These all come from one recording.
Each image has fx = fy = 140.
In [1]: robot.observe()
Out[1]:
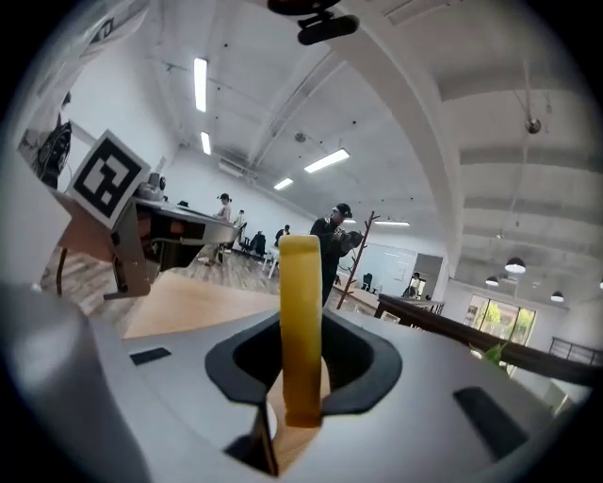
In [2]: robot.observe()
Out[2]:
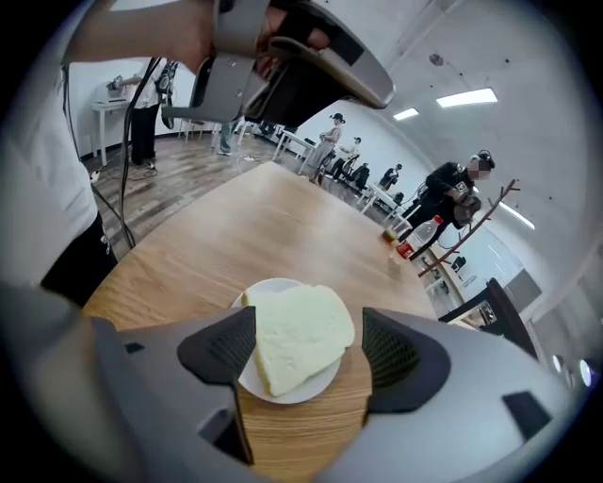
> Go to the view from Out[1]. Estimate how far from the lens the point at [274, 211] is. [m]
Roughly 5.99 metres.
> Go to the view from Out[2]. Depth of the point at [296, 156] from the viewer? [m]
Roughly 4.67 metres.
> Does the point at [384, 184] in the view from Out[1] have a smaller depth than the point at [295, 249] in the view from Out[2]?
No.
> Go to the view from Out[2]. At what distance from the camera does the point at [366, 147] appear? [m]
Roughly 4.43 metres.
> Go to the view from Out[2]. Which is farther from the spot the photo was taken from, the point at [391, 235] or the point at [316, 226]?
The point at [391, 235].
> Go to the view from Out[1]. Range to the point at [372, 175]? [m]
Roughly 3.60 metres.
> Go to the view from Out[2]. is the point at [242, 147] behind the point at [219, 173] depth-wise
Yes.
